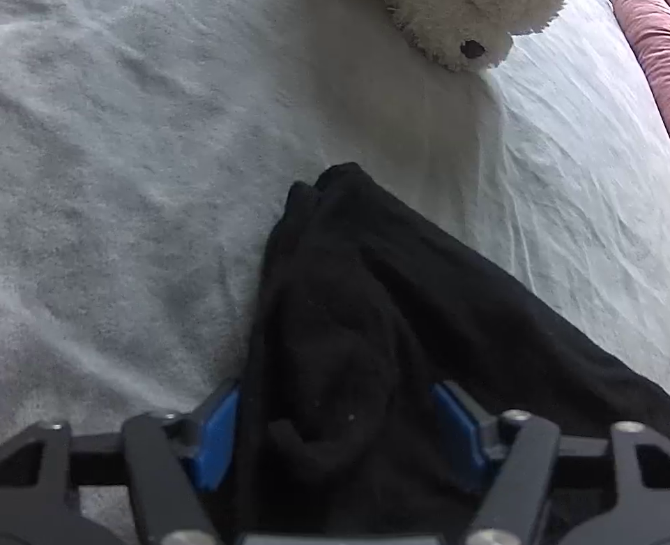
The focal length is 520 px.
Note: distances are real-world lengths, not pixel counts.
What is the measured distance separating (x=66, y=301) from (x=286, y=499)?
0.083 meters

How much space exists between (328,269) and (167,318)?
0.178 ft

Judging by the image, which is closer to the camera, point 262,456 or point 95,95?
point 262,456

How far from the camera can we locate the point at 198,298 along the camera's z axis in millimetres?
157

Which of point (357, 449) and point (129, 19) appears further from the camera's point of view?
point (129, 19)

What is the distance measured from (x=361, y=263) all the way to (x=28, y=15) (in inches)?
6.28

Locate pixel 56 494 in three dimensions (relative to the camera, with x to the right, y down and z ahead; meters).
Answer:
(-0.042, 0.034, 0.066)

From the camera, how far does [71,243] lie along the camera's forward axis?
0.454ft

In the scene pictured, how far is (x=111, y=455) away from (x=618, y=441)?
0.303ft

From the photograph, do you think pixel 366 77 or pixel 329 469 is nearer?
pixel 329 469

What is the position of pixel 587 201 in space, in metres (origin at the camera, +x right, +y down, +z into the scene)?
(0.201, -0.056, 0.378)

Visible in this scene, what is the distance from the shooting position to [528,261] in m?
0.283

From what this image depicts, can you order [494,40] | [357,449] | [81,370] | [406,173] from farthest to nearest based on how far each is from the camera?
[494,40], [406,173], [357,449], [81,370]

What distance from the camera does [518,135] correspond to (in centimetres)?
35.0

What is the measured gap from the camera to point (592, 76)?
0.586 m

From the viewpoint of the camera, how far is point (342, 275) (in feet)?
0.568

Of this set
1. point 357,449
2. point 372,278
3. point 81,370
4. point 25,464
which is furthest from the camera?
point 372,278

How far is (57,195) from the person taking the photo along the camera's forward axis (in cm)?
14.1

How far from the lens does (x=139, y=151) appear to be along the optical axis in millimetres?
165

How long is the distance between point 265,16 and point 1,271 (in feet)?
0.587

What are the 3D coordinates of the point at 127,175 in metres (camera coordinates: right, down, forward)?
(-0.067, -0.031, 0.158)

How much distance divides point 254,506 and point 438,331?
0.094m

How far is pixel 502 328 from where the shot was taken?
0.201m
